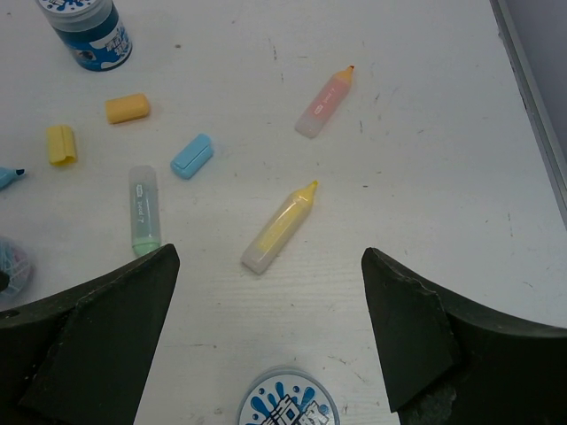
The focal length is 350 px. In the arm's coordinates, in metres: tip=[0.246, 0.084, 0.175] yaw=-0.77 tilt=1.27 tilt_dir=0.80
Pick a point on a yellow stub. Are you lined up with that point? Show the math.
Yellow stub: at (61, 144)
Going straight down, the gripper lands at: (276, 307)
Error right in the picture ≈ -0.208 m
Error up in the picture ≈ 0.147 m
Picture right, in the arm's axes = (cos(yaw), sin(yaw)) = (cos(-0.77), sin(-0.77)) = (0.718, -0.696)
Picture up, in the arm's axes = (-sin(yaw), cos(yaw)) = (0.696, 0.718)
Move = error right × picture right + error up × picture up = -0.208 × (0.718, -0.696) + 0.147 × (0.696, 0.718) = (-0.047, 0.250) m
Goal = tip + move = (0.246, 0.084) + (-0.047, 0.250) = (0.199, 0.334) m
Distance to move = √((-0.047)² + 0.250²) = 0.254 m
Lined up (within 0.02 m)? 0.254 ≥ 0.02, so no
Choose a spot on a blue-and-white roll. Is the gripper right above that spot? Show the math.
Blue-and-white roll: at (288, 406)
Going straight down, the gripper lands at: (276, 307)
Error right in the picture ≈ 0.010 m
Error up in the picture ≈ -0.069 m
Picture right, in the arm's axes = (cos(yaw), sin(yaw)) = (cos(-0.77), sin(-0.77)) = (0.718, -0.696)
Picture up, in the arm's axes = (-sin(yaw), cos(yaw)) = (0.696, 0.718)
Move = error right × picture right + error up × picture up = 0.010 × (0.718, -0.696) + (-0.069) × (0.696, 0.718) = (-0.041, -0.057) m
Goal = tip + move = (0.246, 0.084) + (-0.041, -0.057) = (0.205, 0.027) m
Distance to move = √((-0.041)² + (-0.057)²) = 0.070 m
Lined up (within 0.02 m)? 0.070 ≥ 0.02, so no
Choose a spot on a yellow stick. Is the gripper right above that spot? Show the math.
Yellow stick: at (279, 227)
Going straight down, the gripper lands at: (276, 307)
Error right in the picture ≈ 0.002 m
Error up in the picture ≈ 0.069 m
Picture right, in the arm's axes = (cos(yaw), sin(yaw)) = (cos(-0.77), sin(-0.77)) = (0.718, -0.696)
Picture up, in the arm's axes = (-sin(yaw), cos(yaw)) = (0.696, 0.718)
Move = error right × picture right + error up × picture up = 0.002 × (0.718, -0.696) + 0.069 × (0.696, 0.718) = (0.049, 0.048) m
Goal = tip + move = (0.246, 0.084) + (0.049, 0.048) = (0.295, 0.132) m
Distance to move = √(0.049² + 0.048²) = 0.069 m
Lined up (within 0.02 m)? 0.069 ≥ 0.02, so no
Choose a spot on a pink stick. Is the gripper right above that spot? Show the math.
Pink stick: at (323, 101)
Going straight down, the gripper lands at: (276, 307)
Error right in the picture ≈ 0.047 m
Error up in the picture ≈ 0.209 m
Picture right, in the arm's axes = (cos(yaw), sin(yaw)) = (cos(-0.77), sin(-0.77)) = (0.718, -0.696)
Picture up, in the arm's axes = (-sin(yaw), cos(yaw)) = (0.696, 0.718)
Move = error right × picture right + error up × picture up = 0.047 × (0.718, -0.696) + 0.209 × (0.696, 0.718) = (0.179, 0.117) m
Goal = tip + move = (0.246, 0.084) + (0.179, 0.117) = (0.425, 0.201) m
Distance to move = √(0.179² + 0.117²) = 0.214 m
Lined up (within 0.02 m)? 0.214 ≥ 0.02, so no
